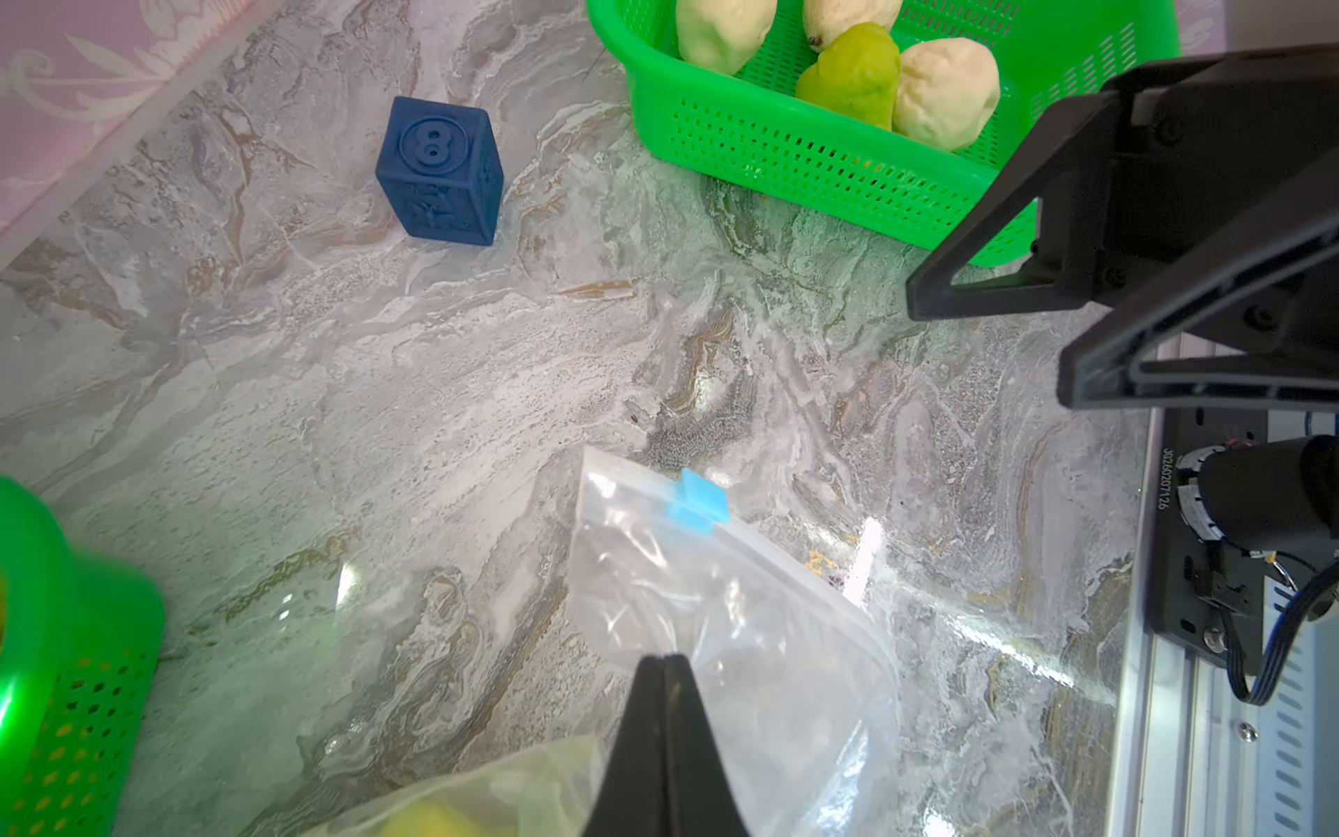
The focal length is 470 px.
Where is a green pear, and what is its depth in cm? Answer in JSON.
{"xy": [848, 82], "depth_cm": 30.8}
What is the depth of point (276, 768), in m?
0.23
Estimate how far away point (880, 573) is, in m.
0.29
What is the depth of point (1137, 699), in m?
0.29
